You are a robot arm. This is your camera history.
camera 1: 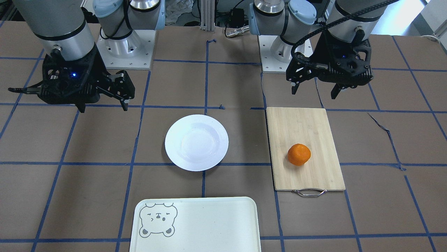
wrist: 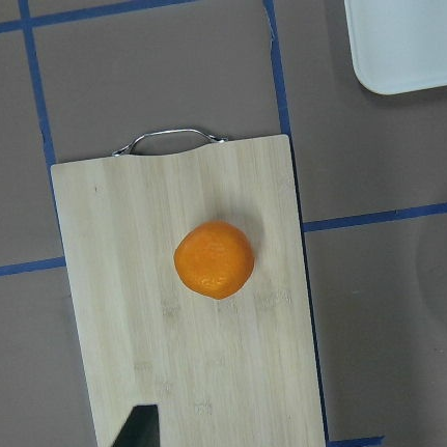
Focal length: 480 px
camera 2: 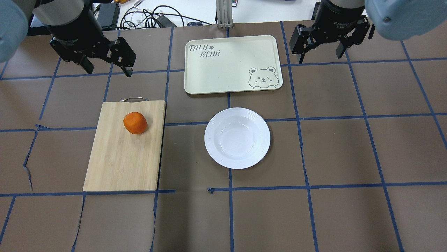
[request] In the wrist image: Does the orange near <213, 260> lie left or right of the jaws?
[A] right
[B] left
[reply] B
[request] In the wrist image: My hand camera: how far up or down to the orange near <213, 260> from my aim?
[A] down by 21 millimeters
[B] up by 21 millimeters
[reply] B
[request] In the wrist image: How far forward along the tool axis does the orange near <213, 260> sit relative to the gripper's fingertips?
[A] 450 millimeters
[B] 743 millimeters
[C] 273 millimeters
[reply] C
